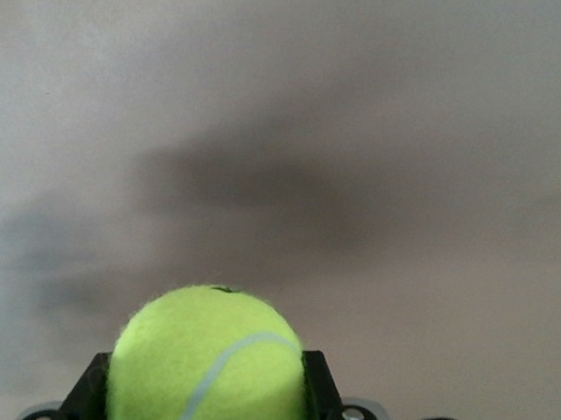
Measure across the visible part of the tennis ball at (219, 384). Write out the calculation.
Real size ≈ 5.8 cm
Edge pixels: (108, 384), (303, 384)
Size in pixels = 303 - 108 = 195 px
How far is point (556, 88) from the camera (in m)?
0.31
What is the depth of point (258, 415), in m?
0.12
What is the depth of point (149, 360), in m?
0.13
